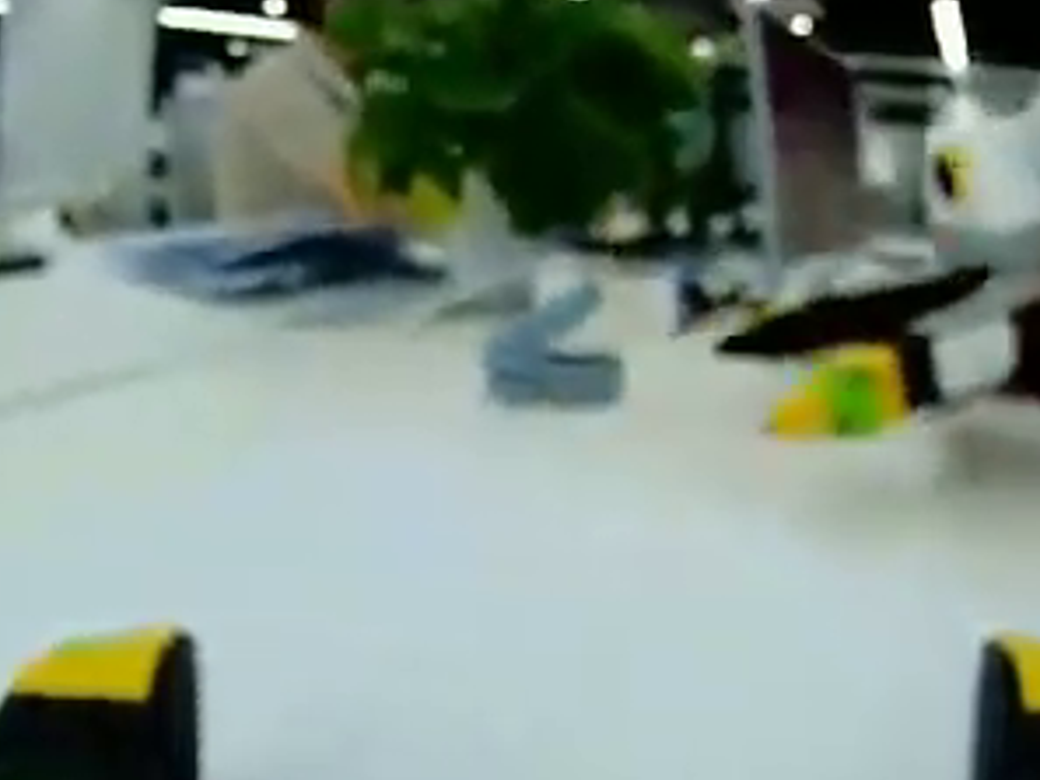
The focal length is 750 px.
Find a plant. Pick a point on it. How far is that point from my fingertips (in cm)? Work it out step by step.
Where the fingertips would meet: pixel (602, 596), depth ≈ 12.4 cm
Plant: pixel (551, 96), depth ≈ 49.1 cm
Forward = object depth - fingertip depth = 49.1 - 12.4 = 36.7 cm
Right of the fingertips ≈ -4.2 cm
Down from the fingertips ≈ -19.3 cm
Distance = √(forward² + right² + down²) = √(36.7² + (-4.2)² + (-19.3)²) = 41.7 cm
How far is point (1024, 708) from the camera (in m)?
0.081
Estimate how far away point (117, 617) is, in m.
0.150
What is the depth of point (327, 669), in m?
0.150
